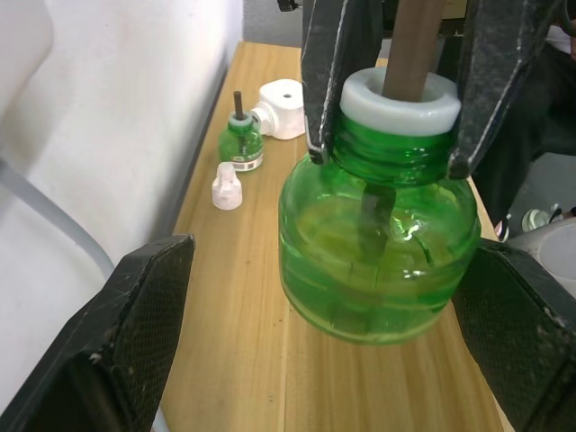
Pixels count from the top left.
Compute the depth of the white mosquito repellent heater located at (283, 94) in camera coordinates. I need it in cm. Answer in JSON.
Answer:
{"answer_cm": 37.7}
Which is nearer to the camera, would you say: the new bottle located at (378, 271) or the loose white cap located at (226, 189)? Answer in JSON.
Answer:
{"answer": "new bottle"}
How far does the wooden table located at (235, 361) lie from the point of view of this shot? I need it in cm. Answer in JSON.
Answer:
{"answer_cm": 24.0}
What's the distance from my viewpoint to the surface at (252, 280)? I need it in cm. Answer in JSON.
Answer:
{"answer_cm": 28.3}
Quick one: depth of the surface at (23, 231)? I need it in cm. Answer in JSON.
Answer:
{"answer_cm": 15.7}
I want to know how far the surface at (17, 247) is from the camera. I need it in cm. Answer in JSON.
Answer:
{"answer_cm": 15.5}
How far does the camera sit from the surface at (143, 202)? I need it in cm. Answer in JSON.
Answer:
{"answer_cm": 28.8}
